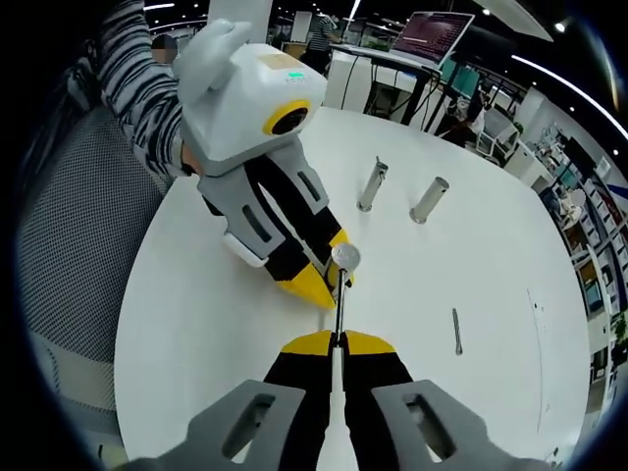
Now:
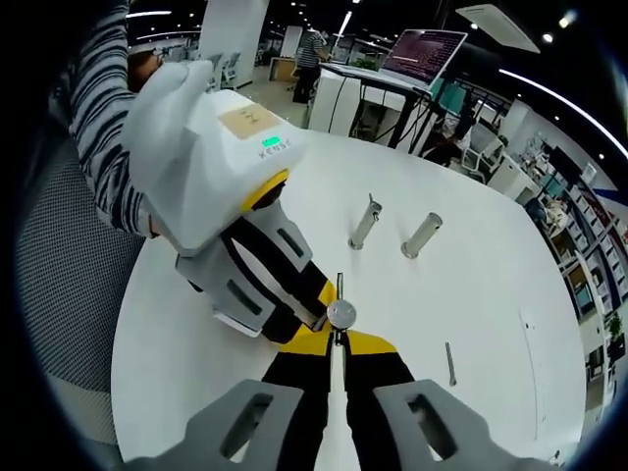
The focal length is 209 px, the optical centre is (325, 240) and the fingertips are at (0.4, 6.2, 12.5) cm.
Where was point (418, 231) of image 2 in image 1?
[425, 195]
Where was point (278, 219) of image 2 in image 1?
[299, 162]
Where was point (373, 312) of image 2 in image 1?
[379, 271]
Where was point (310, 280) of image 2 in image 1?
[323, 225]
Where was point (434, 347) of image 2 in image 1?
[440, 313]
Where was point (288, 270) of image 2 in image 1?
[304, 211]
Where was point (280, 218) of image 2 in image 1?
[301, 162]
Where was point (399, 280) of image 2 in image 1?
[406, 242]
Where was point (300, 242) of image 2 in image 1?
[318, 188]
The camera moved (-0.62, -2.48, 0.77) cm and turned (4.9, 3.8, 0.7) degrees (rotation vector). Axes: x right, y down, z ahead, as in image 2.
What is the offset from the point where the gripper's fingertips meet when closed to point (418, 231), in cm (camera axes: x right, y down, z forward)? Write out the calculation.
Same point in image 1: (425, 195)
Lens distortion: too large to triangulate
Depth ≈ 23.4 cm
Right of the camera ≈ 11.1 cm
Down from the camera ≈ -1.1 cm
Offset = (right, down, depth) - fingertips = (11.1, -1.1, 23.4) - (0.4, 6.2, 12.5) = (10.7, -7.3, 10.9) cm
If I closed now, would that point be between the fingertips? no
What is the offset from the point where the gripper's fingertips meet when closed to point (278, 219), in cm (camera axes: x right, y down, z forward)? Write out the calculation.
Same point in image 1: (299, 162)
Lens distortion: too large to triangulate
Depth ≈ 14.5 cm
Right of the camera = (x - centre x) · depth / focal length = (278 - 325) · 14.5 / 209 = -3.3 cm
Down from the camera = (y - centre y) · depth / focal length = (219 - 240) · 14.5 / 209 = -1.5 cm
Offset = (right, down, depth) - fingertips = (-3.3, -1.5, 14.5) - (0.4, 6.2, 12.5) = (-3.7, -7.7, 2.0) cm
If I closed now, would that point be between the fingertips? no
